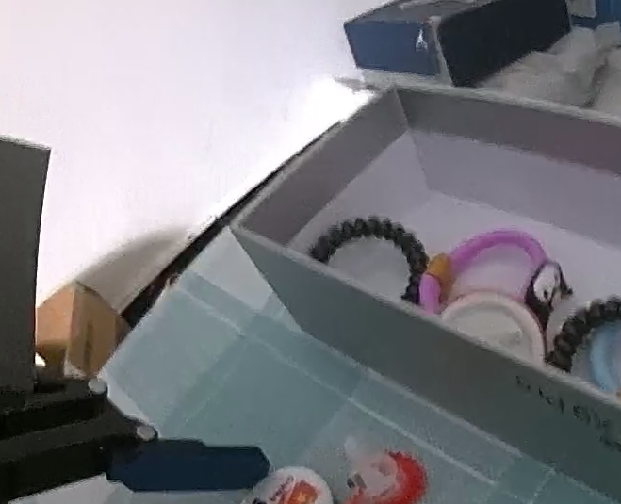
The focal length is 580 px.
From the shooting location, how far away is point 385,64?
1034 millimetres

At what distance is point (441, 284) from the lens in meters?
0.219

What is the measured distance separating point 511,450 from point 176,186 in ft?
3.029

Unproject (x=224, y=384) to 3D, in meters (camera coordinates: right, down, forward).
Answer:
(-0.039, 0.057, 0.253)

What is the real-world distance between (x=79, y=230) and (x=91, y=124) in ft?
0.567

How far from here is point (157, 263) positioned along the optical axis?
3.435ft

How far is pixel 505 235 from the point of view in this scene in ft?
0.724

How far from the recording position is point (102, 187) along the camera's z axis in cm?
94.7

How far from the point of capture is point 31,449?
15.9 cm

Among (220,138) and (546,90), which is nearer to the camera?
(546,90)

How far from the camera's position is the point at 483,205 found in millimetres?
256

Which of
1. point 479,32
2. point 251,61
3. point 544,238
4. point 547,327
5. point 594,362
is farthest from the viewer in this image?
point 251,61

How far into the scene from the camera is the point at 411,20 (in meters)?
0.939

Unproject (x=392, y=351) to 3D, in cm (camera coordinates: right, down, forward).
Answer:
(2.7, 3.3, 18.7)

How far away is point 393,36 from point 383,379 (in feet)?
2.888

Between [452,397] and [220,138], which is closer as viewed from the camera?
[452,397]

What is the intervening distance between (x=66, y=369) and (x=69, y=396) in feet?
1.935

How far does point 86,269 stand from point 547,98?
835mm

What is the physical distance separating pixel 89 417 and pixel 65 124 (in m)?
0.805

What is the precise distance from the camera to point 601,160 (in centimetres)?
18.6

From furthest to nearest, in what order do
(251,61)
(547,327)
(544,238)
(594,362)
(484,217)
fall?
(251,61) > (484,217) > (544,238) > (547,327) > (594,362)

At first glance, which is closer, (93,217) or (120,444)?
(120,444)

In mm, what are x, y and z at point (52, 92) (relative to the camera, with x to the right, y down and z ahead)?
(-427, -267, 849)
